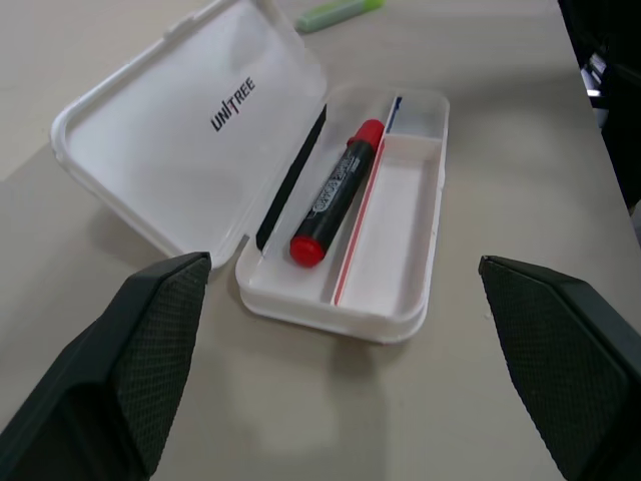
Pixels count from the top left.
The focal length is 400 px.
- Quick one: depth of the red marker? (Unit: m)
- about 0.216 metres
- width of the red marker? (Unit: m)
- about 0.018 metres
